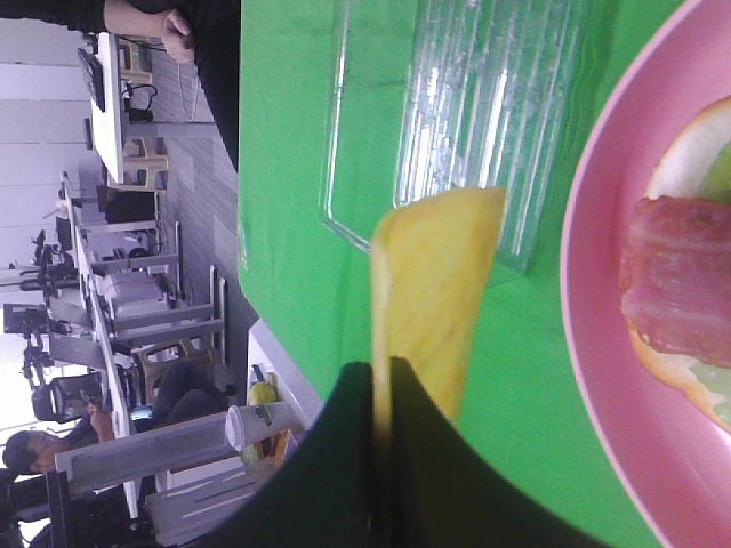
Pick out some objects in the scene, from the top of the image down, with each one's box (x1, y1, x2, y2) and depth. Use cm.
pink bowl: [561, 0, 731, 547]; 19.6 cm
clear plastic container: [321, 0, 589, 277]; 32.8 cm
white desk: [90, 33, 217, 184]; 165.7 cm
sandwich: [619, 97, 731, 433]; 17.4 cm
wooden chair: [107, 138, 169, 192]; 412.4 cm
black computer monitor: [3, 304, 48, 335]; 401.5 cm
wooden chair: [134, 338, 216, 404]; 364.5 cm

